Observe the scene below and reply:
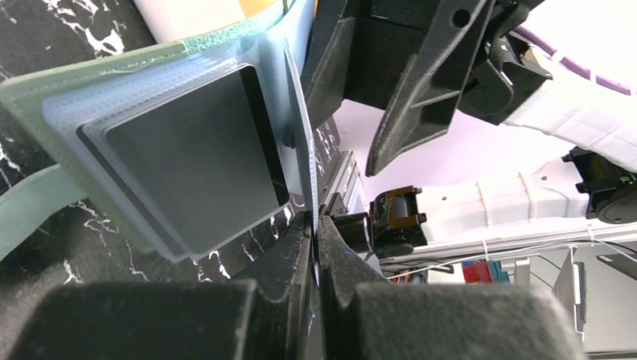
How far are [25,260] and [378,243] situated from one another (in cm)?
40.4

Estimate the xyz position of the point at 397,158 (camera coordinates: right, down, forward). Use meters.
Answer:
(0.178, -0.048, 0.780)

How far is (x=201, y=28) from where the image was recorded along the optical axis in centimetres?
25.3

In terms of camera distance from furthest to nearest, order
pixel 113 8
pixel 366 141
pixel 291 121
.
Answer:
pixel 366 141
pixel 113 8
pixel 291 121

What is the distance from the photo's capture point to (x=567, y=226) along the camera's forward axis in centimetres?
72.7

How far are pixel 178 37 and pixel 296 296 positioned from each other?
0.842ft

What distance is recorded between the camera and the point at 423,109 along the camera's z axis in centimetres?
19.2

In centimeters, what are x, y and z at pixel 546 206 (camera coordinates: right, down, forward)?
(27.6, 3.2, 41.6)

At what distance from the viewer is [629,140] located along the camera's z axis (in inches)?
12.99

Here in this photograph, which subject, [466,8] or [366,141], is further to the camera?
[366,141]

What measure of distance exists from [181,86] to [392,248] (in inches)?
16.34

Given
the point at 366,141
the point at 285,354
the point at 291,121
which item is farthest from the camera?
the point at 366,141

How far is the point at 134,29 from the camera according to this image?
9.98 inches

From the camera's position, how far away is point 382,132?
14.8 cm

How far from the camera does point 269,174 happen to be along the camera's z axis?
15.2 cm

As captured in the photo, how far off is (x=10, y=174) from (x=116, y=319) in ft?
0.595

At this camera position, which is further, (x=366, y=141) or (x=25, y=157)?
(x=366, y=141)

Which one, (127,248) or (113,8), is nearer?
(127,248)

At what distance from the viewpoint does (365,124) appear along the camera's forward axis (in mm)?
756

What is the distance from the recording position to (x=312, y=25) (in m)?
0.166

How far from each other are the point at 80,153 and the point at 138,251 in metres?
0.124

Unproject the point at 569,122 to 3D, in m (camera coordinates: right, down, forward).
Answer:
(0.233, -0.053, 0.318)
